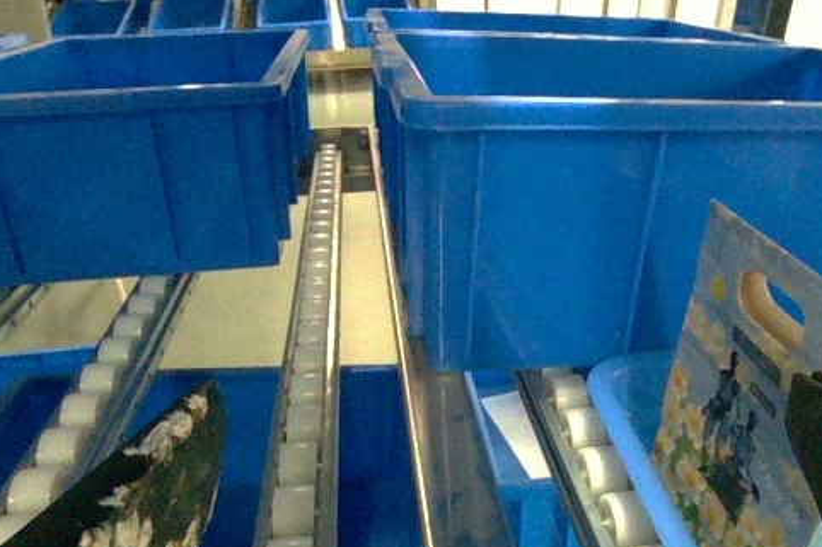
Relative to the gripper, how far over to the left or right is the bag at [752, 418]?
11.2 centimetres right
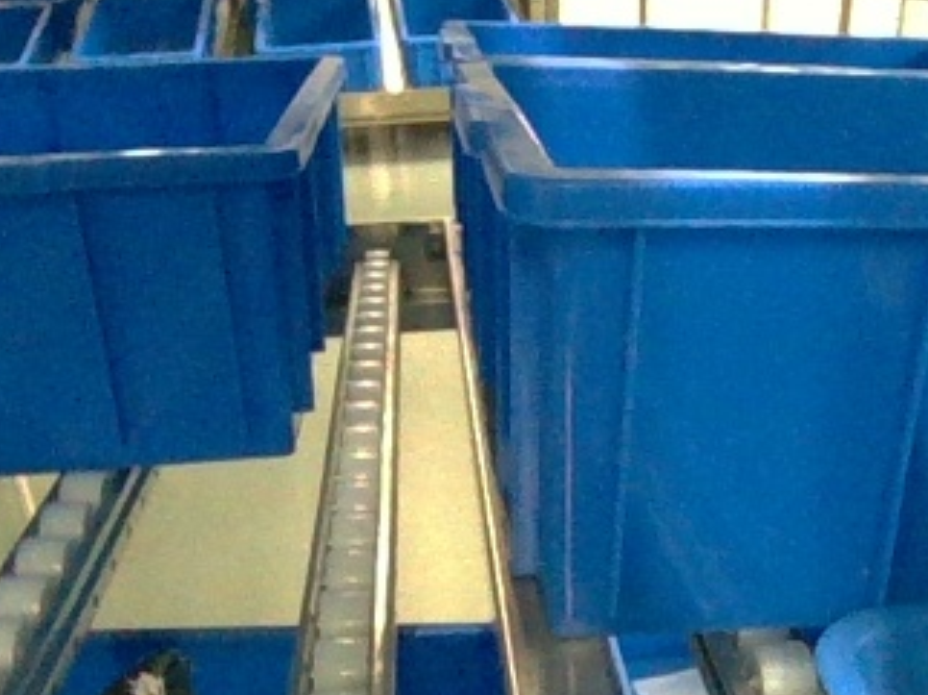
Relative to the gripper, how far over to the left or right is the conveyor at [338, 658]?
10.6 centimetres left
